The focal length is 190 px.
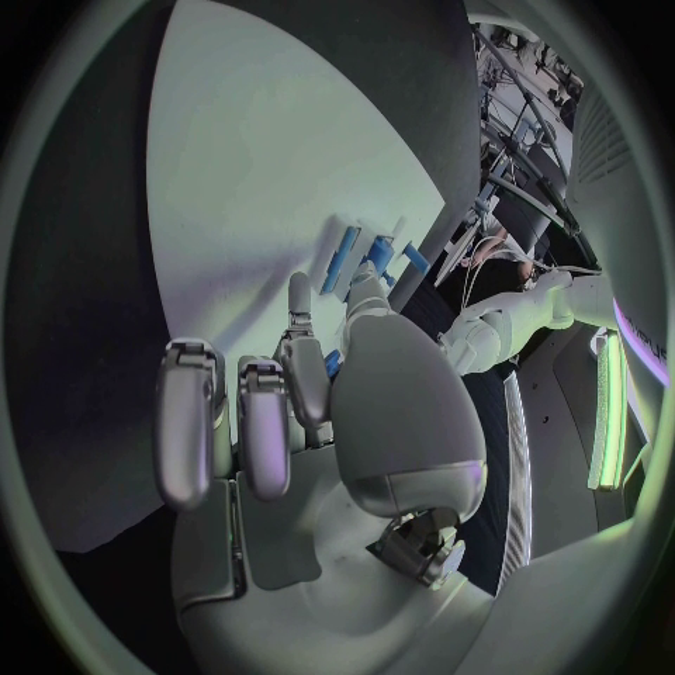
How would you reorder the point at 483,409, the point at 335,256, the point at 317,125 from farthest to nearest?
1. the point at 483,409
2. the point at 335,256
3. the point at 317,125

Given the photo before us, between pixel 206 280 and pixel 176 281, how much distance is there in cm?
1.6

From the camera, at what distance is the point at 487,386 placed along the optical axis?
181.1 centimetres

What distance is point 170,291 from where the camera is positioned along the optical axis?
72mm

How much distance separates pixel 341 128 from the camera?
0.081m

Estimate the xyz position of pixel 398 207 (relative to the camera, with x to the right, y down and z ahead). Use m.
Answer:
(0.070, -0.110, 0.177)

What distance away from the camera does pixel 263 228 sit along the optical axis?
0.304 feet

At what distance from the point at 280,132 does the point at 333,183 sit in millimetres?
47

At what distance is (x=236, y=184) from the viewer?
0.067m

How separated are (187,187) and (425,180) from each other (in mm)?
232

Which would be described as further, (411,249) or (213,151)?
(411,249)

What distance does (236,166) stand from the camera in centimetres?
6.2

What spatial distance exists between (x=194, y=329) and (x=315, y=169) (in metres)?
0.103

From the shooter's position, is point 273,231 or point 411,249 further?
point 411,249

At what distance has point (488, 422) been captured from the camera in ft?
4.849

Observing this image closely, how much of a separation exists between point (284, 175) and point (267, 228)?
0.082 feet

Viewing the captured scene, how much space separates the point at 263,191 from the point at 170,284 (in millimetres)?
58

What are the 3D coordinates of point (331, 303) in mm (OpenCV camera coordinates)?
(-2, -30, 215)

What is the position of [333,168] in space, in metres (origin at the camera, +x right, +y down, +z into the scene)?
(0.001, -0.081, 0.097)

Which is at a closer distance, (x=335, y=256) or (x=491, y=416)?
(x=335, y=256)

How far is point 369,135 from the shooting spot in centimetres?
9.4

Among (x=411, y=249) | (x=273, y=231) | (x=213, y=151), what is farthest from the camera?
(x=411, y=249)

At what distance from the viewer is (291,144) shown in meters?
0.071
